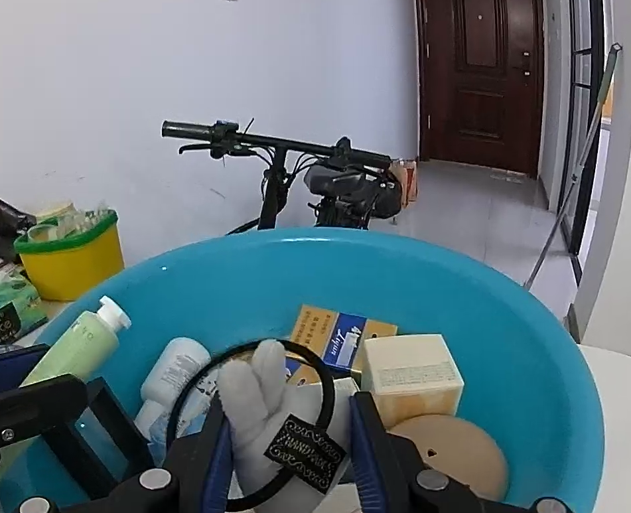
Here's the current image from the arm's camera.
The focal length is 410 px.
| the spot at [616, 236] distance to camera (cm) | 111.3 |
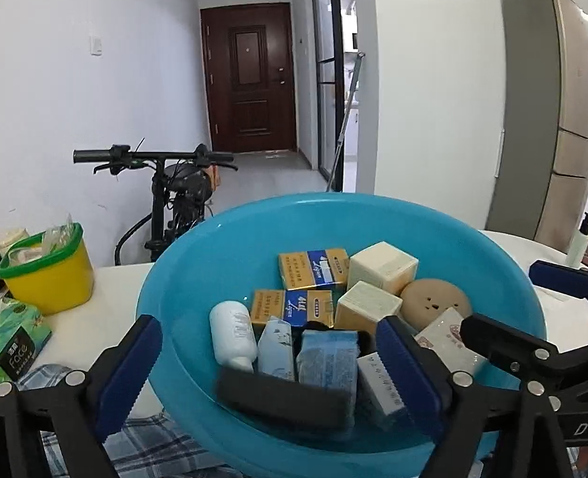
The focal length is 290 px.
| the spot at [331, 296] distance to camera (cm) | 31.8 |
